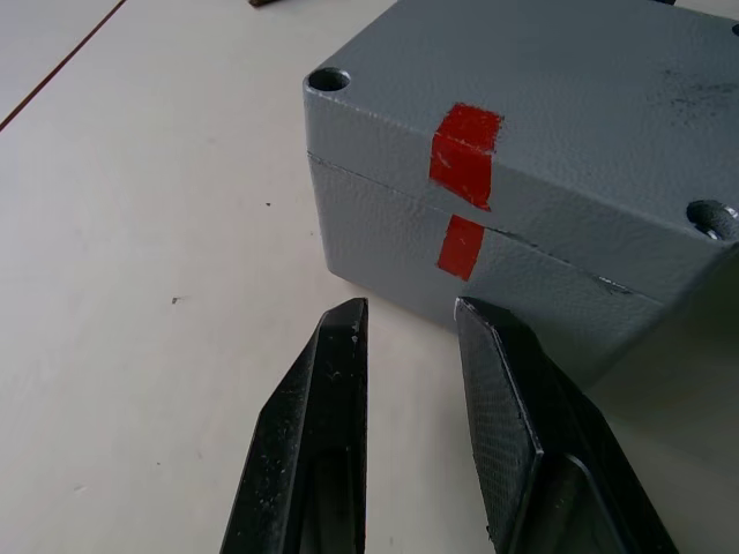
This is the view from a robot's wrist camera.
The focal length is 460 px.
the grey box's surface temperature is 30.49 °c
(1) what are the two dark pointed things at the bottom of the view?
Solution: gripper fingers
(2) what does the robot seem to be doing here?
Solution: it looks like it's reaching toward the grey box with its gripper open.
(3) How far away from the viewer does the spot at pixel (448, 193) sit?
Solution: 79 millimeters
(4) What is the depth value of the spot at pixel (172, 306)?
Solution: 132 millimeters
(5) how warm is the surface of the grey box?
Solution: 30.49 °c
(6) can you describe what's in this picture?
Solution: a black two-fingered gripper is open in front of a grey box with red marks on its side, sitting on a pale surface.
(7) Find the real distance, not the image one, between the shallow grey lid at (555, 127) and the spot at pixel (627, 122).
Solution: 13 millimeters
